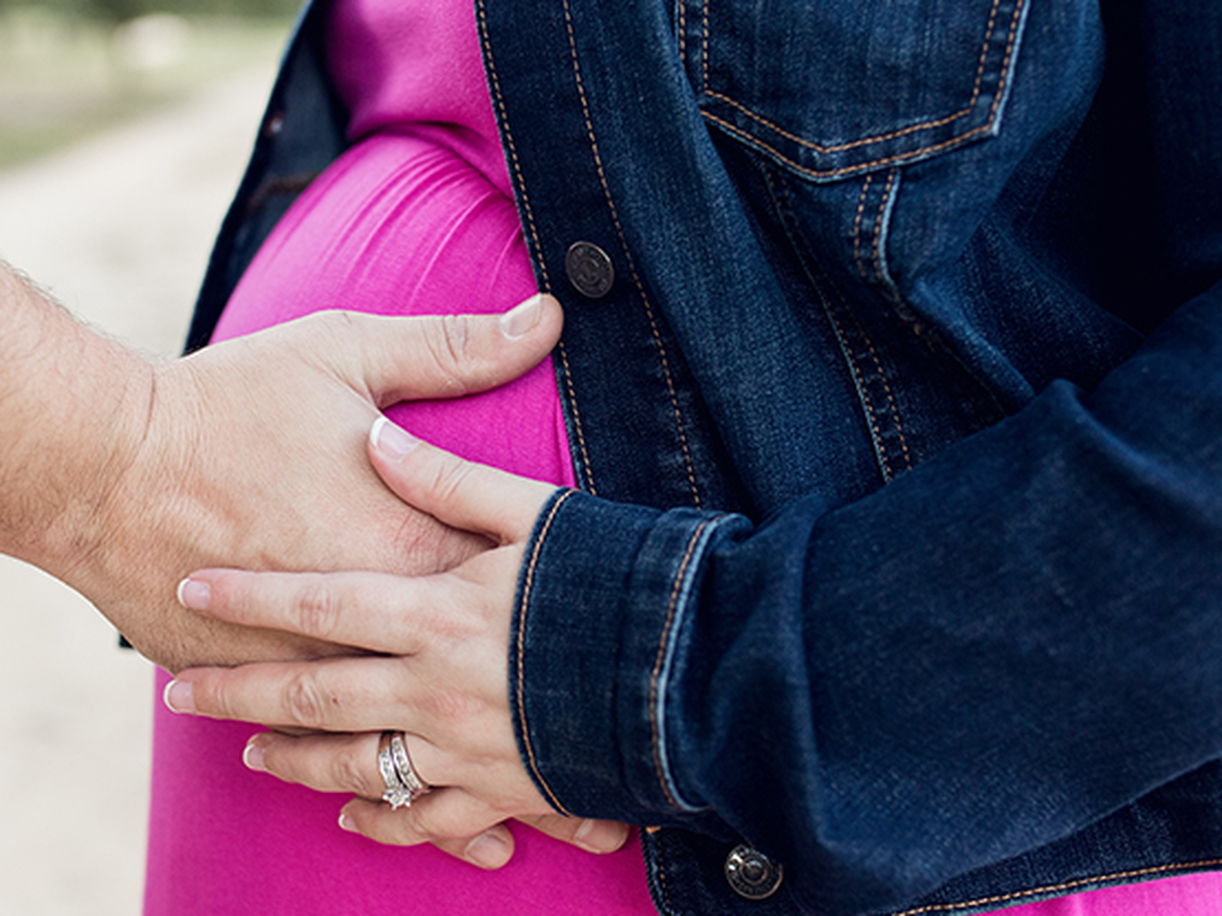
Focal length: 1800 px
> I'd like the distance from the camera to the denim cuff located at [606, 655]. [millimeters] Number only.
574
